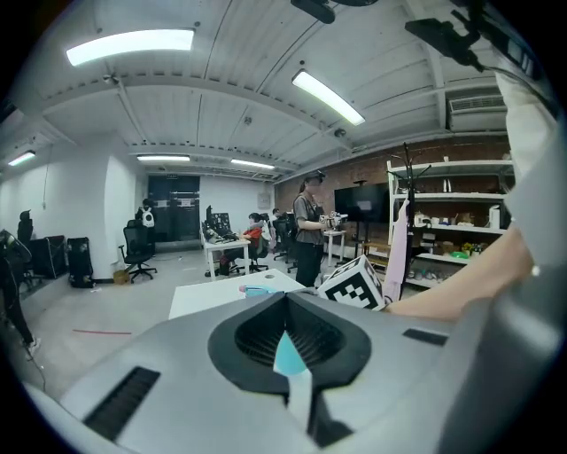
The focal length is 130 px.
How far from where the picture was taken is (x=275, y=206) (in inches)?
214.93

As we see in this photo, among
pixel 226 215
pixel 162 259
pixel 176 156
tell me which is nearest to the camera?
pixel 226 215

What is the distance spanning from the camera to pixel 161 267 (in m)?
2.411

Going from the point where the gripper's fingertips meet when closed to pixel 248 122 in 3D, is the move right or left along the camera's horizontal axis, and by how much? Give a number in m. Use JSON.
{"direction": "left", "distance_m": 0.634}

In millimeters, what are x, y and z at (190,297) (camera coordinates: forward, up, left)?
(498, -324, 416)

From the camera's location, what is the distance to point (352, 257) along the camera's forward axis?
9.151 ft

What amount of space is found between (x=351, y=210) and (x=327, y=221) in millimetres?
1772

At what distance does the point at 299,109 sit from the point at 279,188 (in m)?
3.476

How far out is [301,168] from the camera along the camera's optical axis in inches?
164.87

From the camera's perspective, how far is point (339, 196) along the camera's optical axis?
113.73 inches

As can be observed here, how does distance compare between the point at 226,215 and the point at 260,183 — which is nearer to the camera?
the point at 226,215

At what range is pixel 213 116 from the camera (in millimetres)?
1811

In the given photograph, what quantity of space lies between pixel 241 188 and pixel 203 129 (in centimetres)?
274.0

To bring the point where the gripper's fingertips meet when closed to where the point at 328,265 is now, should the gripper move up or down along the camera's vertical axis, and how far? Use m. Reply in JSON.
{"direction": "down", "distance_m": 0.790}

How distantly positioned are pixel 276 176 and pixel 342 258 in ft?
12.314

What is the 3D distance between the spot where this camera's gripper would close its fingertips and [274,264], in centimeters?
296.4

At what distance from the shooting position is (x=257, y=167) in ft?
13.748

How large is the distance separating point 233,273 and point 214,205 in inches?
117.07

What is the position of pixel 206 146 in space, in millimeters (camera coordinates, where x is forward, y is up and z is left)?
(2796, 2006, 1886)

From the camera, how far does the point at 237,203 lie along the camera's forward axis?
480.5 centimetres

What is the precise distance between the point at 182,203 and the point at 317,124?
448.7 cm

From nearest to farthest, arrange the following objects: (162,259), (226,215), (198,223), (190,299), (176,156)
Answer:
(190,299) < (226,215) < (176,156) < (162,259) < (198,223)

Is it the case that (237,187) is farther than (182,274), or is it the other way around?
(237,187)

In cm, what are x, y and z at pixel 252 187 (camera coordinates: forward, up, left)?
(496.9, 151.1, 116.1)

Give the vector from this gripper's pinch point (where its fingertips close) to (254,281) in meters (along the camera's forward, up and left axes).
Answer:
(0.586, -0.249, 0.159)

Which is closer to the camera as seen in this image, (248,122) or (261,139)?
(248,122)

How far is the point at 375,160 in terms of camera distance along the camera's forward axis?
2.405 meters
